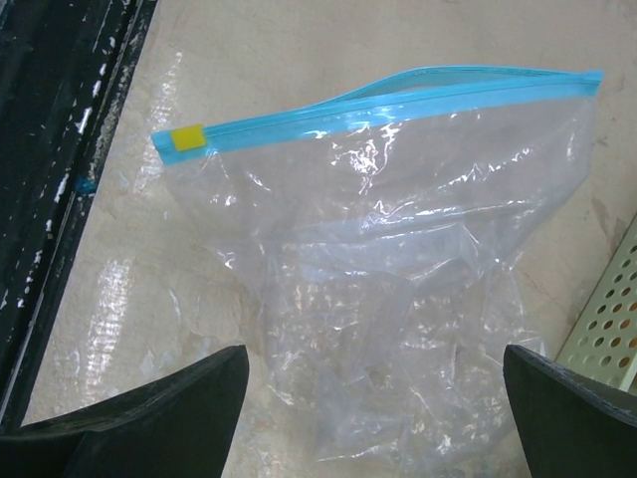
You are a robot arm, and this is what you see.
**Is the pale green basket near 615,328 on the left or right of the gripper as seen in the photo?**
Right.

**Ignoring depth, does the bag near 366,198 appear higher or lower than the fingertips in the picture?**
Higher.

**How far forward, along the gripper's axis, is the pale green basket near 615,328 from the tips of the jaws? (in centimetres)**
Approx. 9.2cm.

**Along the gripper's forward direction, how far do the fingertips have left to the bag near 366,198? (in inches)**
Approx. 3.7in.

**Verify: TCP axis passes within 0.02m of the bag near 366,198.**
Yes.

